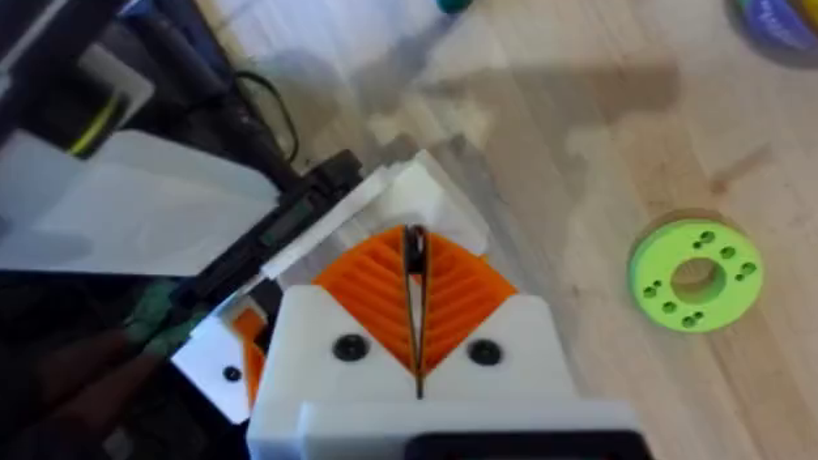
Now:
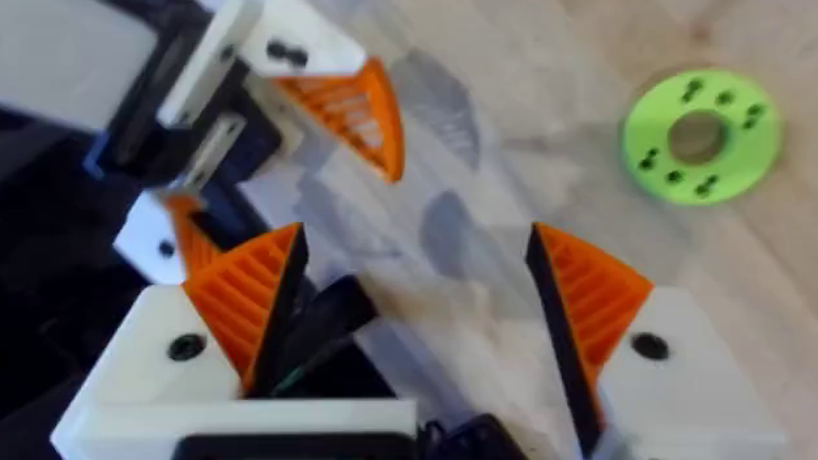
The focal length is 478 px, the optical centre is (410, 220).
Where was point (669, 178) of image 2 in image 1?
[665, 306]
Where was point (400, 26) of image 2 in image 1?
[449, 108]
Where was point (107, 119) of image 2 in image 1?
[205, 262]
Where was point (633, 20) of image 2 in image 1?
[666, 161]
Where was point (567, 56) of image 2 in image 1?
[602, 178]
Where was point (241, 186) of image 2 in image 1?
hidden
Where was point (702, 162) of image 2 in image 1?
[694, 299]
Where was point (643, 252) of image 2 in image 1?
[624, 352]
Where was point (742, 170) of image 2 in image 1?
[725, 312]
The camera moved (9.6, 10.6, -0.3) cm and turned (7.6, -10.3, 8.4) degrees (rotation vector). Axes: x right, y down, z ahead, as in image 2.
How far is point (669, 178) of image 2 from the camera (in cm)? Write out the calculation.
Same point in image 1: (665, 306)
Lens distortion: small
Without the rotation = (665, 306) rotated by (-7.6, 10.3, -8.4) degrees = (816, 337)
Shift in y = 337 - 178 = 159 px
Pixels from centre = 337 - 220 = 117 px
Depth = (focal length × move down - pixels from centre × move ahead) / shift = (478 × 10.6 - 117 × (-0.3)) / 159 = (5066.8 - (-35.1)) / 159 = 5101.9 / 159 = 32.1 cm
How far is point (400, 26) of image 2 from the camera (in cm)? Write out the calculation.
Same point in image 1: (449, 108)
Lens distortion: small
Without the rotation = (449, 108) rotated by (-7.6, 10.3, -8.4) degrees = (523, 160)
Shift in y = 160 - 26 = 134 px
Pixels from centre = 160 - 220 = -60 px
Depth = (focal length × move down - pixels from centre × move ahead) / shift = (478 × 10.6 - (-60) × (-0.3)) / 134 = (5066.8 - 18) / 134 = 5048.8 / 134 = 37.7 cm
